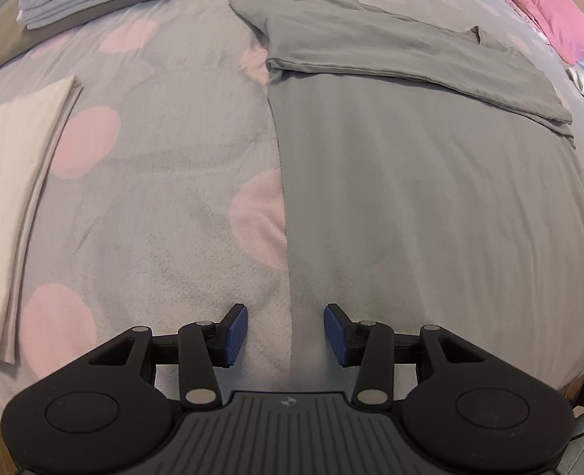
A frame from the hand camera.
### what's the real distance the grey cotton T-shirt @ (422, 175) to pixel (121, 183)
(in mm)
213 mm

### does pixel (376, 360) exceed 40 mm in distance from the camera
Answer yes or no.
Yes

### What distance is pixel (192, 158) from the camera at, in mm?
186 mm

